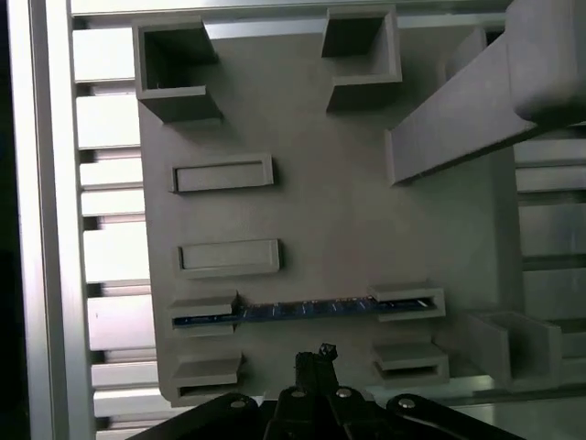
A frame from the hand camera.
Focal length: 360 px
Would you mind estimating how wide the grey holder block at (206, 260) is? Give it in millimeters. The grey holder block at (206, 260) has a width of 18 mm.
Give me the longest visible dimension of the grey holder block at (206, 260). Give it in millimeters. Taking its longest dimension, the grey holder block at (206, 260) measures about 55 mm.
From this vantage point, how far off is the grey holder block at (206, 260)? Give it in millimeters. The grey holder block at (206, 260) appears at a camera distance of 199 mm.
